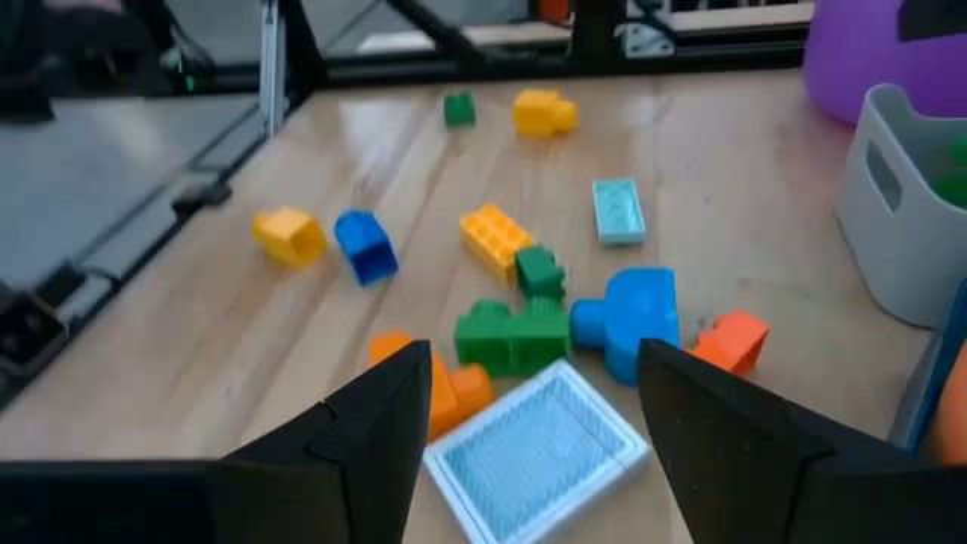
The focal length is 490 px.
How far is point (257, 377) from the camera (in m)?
0.312
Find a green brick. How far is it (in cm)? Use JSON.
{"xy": [538, 271], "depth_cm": 30.0}
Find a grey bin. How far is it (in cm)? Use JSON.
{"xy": [904, 227], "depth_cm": 24.8}
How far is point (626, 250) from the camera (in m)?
0.346
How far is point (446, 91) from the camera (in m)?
0.576
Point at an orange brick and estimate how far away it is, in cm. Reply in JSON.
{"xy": [727, 345], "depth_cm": 24.4}
